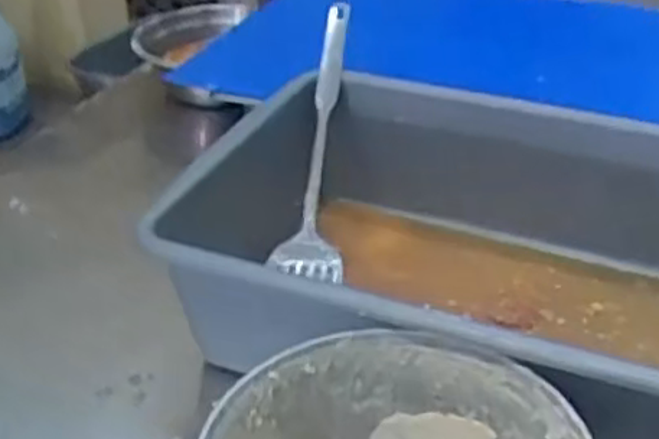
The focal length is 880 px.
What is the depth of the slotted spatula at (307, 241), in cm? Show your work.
Edge pixels: (335, 2), (326, 282)
Actual size ≈ 28.1 cm
Apparent size = √((335 − 326)² + (282 − 2)²) = 280 px
Distance = focal length × actual size ÷ apparent size = 880 × 28.1 ÷ 280 = 88.3 cm
